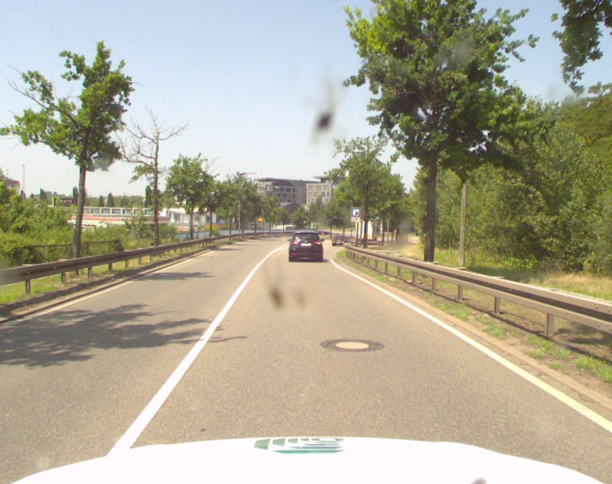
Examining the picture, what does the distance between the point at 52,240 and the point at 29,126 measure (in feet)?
33.8

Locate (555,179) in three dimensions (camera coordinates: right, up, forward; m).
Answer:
(10.76, 2.70, 24.17)

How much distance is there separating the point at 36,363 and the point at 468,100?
1250 cm

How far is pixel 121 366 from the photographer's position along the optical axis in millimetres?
6305

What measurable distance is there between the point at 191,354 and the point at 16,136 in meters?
10.9

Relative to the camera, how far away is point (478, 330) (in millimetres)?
8230

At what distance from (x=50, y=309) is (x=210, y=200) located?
1609 inches

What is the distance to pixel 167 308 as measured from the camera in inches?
428

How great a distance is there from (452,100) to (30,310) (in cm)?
1135

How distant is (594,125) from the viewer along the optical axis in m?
35.7

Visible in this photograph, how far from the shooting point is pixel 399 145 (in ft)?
55.5

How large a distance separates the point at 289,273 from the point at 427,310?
9.63 m

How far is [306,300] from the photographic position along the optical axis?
485 inches

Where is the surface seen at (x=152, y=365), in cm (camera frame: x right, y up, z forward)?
(-178, -139, 634)

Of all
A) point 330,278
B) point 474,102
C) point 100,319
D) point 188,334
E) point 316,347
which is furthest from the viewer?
point 330,278

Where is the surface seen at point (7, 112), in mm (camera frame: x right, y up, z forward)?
(-8568, 3681, 15480)

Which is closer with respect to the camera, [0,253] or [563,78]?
[563,78]

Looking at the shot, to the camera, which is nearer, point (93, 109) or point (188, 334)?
point (188, 334)

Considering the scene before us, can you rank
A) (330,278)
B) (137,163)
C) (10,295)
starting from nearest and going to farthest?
(10,295), (330,278), (137,163)

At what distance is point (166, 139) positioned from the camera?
28122mm

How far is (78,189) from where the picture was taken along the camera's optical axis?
52.6 feet

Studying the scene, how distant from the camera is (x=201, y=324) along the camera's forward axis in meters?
9.12
